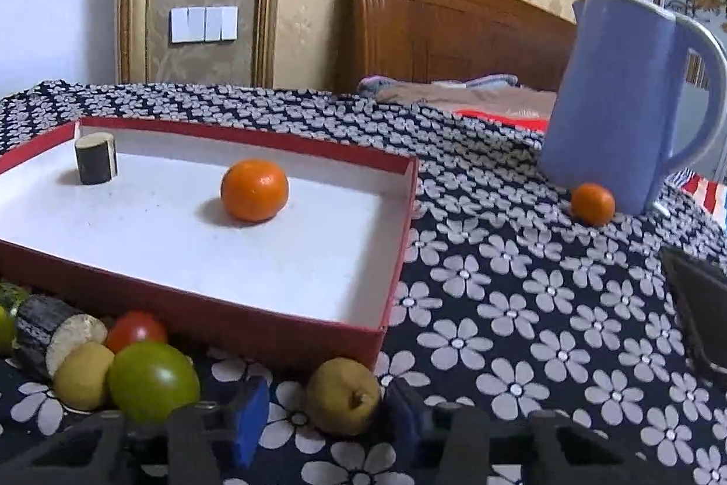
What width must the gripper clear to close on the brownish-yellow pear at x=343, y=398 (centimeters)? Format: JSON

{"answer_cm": 2.6}

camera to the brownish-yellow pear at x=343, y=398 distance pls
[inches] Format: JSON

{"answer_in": 5.7}

